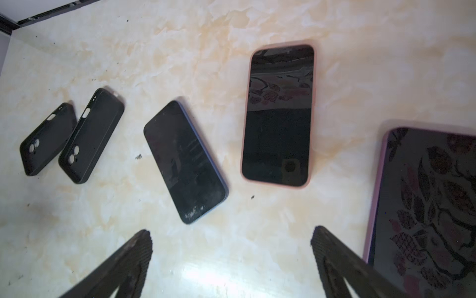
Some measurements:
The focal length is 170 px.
Q: To help someone find the pink phone at (420, 250), should I tell them to look right of the pink-cased phone at (310, 42) in the image?
A: yes
Q: Copying the photo's arrangement of the pink-cased phone at (310, 42) and the pink phone at (420, 250) onto a shelf, which side would the pink-cased phone at (310, 42) occupy, right or left?
A: left
Q: Were the photo printed and hung upside down on a wall, which of the pink phone at (420, 250) or the pink-cased phone at (310, 42) would be seen nearer the floor?
A: the pink-cased phone
